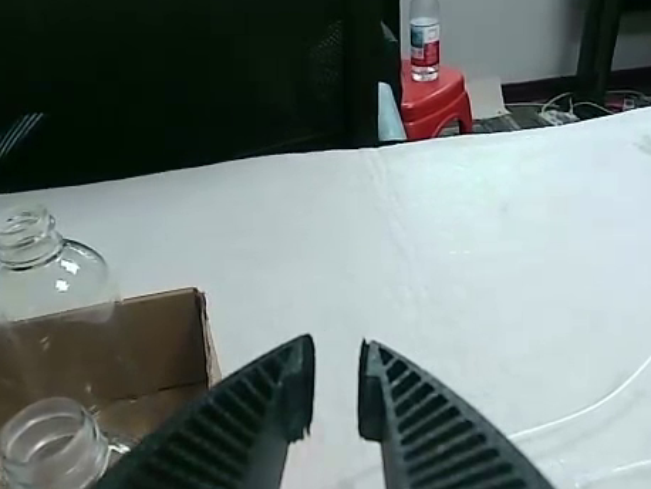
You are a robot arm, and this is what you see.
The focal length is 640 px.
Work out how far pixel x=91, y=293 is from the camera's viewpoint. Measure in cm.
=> 21.6 cm
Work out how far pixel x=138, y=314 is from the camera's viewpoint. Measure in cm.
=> 26.1 cm
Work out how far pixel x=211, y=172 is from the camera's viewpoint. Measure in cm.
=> 45.9 cm
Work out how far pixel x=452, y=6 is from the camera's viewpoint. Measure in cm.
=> 199.6 cm
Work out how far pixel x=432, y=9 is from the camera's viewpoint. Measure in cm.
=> 129.8 cm
